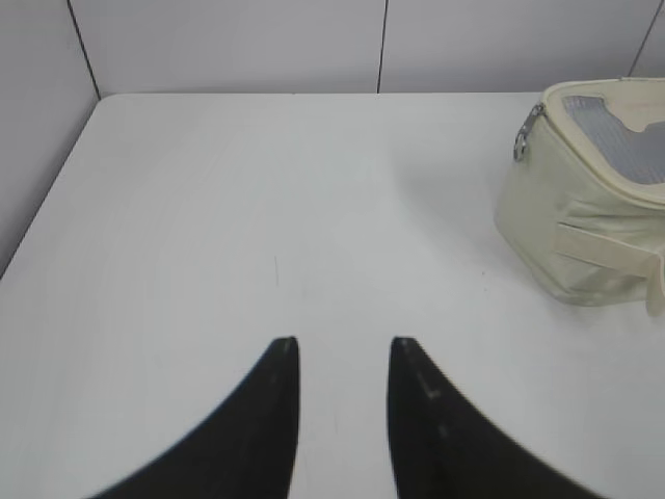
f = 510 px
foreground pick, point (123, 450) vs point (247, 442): point (247, 442)
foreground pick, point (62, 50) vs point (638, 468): point (638, 468)
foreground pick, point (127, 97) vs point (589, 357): point (589, 357)
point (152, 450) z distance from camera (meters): 0.359
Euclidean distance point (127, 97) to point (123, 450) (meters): 0.511
